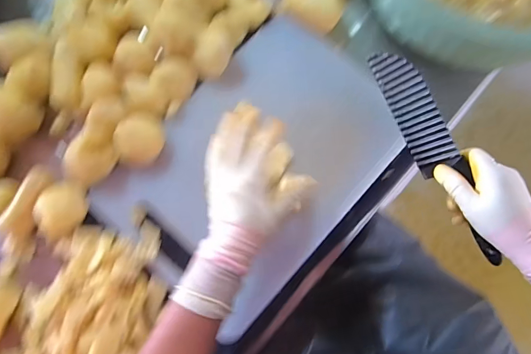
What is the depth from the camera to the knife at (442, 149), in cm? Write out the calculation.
Opposite edges: (383, 52), (497, 266)
Physical size across the line of sight ≈ 26.7 cm
Size in pixels = √((497 − 383)² + (266 − 52)²) = 242 px
Focal length ≈ 370 px
Depth = focal length × physical size / size in pixels = 370 × 26.7 / 242 = 40.8 cm
